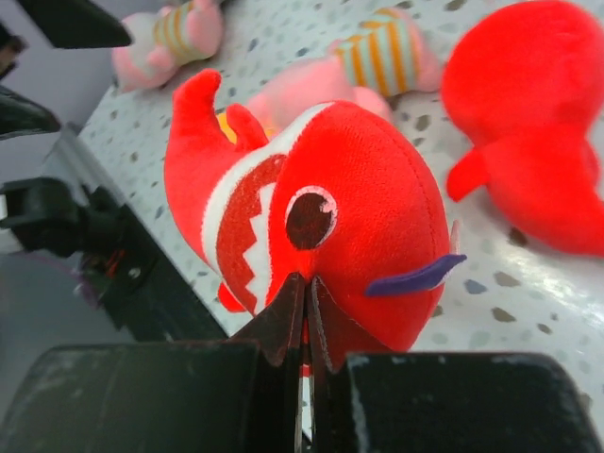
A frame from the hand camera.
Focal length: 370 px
point [237, 254] to point [38, 288] dist (cm) ... 64.0
point [575, 50] depth from viewpoint (cm) ... 24.5
point [380, 123] distance from viewpoint (cm) ... 15.2
line length point [575, 50] to point [145, 45] (cm) ... 50.9
front-most of point [94, 28], point [316, 19] ... point [94, 28]
depth of point [38, 288] (cm) ... 63.2
range to point [145, 45] (cm) ... 51.6
